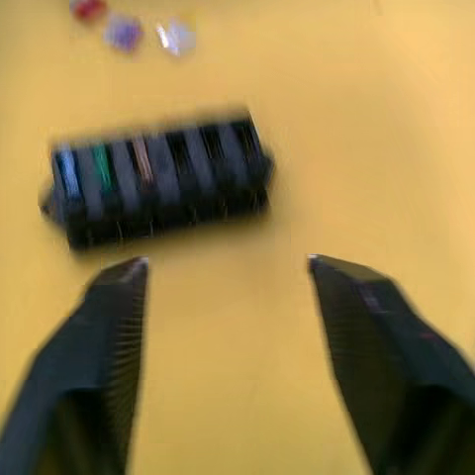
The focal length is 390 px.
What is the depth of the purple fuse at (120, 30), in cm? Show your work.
True span ≈ 2.0 cm
Endpoints: (108, 26), (139, 38)
Apparent span = √((139 − 108)² + (38 − 26)²) = 33 px
Distance from the camera = focal length × true span ÷ apparent span = 390 × 2.0 ÷ 33 = 23.6 cm
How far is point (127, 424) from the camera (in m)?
0.07
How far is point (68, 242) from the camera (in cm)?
16.8
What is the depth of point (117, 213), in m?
0.16
